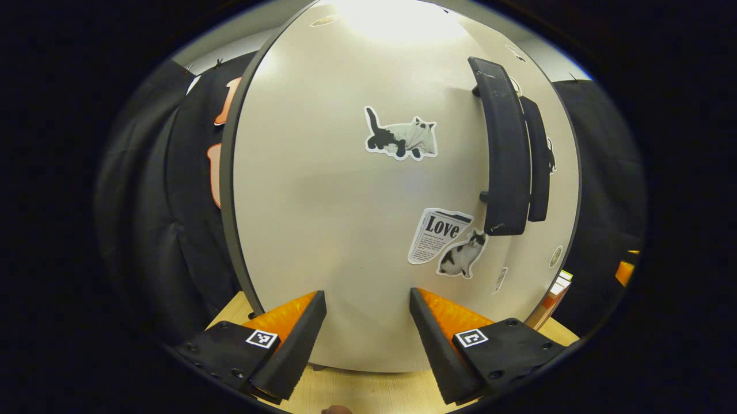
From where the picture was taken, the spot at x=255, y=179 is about 0.134 meters away.
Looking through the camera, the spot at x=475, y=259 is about 0.149 meters away.
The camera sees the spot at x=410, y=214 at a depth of 0.140 meters.
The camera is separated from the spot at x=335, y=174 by 0.134 meters.
